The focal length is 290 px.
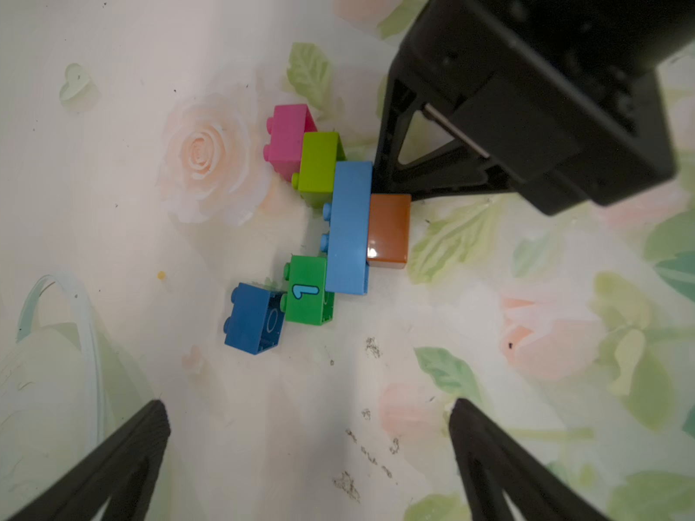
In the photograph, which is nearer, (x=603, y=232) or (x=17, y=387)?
(x=603, y=232)

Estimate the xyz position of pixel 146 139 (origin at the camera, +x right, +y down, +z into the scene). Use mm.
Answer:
(-159, -90, 210)

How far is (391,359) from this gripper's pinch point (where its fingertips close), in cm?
8.2

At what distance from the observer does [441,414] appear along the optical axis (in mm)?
164

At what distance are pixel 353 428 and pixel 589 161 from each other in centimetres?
15.4

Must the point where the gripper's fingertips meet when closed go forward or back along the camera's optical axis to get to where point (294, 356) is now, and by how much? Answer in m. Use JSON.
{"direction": "forward", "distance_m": 0.081}

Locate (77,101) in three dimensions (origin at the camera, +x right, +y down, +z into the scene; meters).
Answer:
(-0.237, -0.131, 0.226)

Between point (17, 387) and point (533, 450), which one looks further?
point (17, 387)

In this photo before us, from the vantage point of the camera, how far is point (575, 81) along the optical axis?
7.0 cm

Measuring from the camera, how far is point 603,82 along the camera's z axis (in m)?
0.075

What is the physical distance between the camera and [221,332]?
185mm

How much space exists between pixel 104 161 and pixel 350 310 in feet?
0.748

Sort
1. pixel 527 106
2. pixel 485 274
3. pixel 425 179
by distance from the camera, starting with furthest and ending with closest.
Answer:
pixel 485 274 > pixel 425 179 > pixel 527 106

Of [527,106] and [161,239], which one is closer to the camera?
[527,106]

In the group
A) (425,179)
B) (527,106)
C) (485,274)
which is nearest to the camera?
(527,106)

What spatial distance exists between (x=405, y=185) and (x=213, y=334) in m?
0.148

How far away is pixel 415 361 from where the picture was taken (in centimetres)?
16.8

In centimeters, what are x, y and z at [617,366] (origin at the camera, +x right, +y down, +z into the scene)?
(12.6, 4.7, 15.7)

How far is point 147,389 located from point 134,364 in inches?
0.76

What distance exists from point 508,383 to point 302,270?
11.8cm

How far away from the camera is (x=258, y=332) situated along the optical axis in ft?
0.500

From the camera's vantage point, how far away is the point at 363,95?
189 millimetres

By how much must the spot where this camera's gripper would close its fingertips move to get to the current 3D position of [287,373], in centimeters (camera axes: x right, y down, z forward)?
(-2.5, 1.6, 8.1)

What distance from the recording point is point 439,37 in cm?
6.8

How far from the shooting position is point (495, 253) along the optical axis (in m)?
0.169

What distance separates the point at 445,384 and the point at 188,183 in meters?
0.206

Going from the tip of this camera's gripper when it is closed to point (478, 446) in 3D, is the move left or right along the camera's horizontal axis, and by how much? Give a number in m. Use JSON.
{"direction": "right", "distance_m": 0.050}
